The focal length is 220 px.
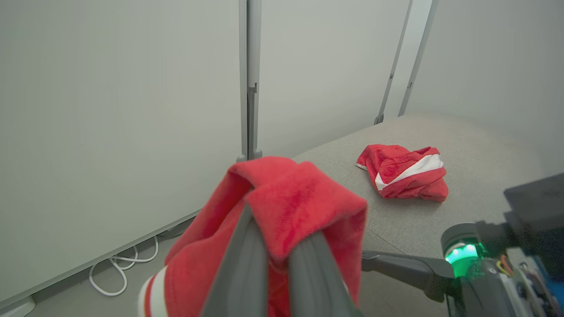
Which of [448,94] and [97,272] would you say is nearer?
[97,272]

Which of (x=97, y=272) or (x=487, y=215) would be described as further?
(x=97, y=272)

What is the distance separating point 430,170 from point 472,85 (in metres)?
1.01

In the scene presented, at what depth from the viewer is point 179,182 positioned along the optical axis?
673 mm

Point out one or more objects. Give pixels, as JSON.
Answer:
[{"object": "cloth", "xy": [291, 198]}]

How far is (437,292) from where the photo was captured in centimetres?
13.7

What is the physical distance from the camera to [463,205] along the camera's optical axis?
0.42 m

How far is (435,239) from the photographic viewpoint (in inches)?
13.97

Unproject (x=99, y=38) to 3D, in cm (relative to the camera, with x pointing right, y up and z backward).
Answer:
(-37.4, 23.6, -42.0)

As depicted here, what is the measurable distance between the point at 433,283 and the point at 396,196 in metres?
0.29

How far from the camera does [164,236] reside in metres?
0.74

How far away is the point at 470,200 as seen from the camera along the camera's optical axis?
17.01 inches

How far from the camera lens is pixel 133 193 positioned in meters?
0.59

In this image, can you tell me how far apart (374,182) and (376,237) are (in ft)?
0.40

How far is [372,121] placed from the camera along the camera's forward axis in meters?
1.47

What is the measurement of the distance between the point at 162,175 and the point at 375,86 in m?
1.23

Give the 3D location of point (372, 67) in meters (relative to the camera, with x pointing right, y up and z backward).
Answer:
(0.498, 0.477, -1.176)

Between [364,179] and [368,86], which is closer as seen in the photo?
[364,179]
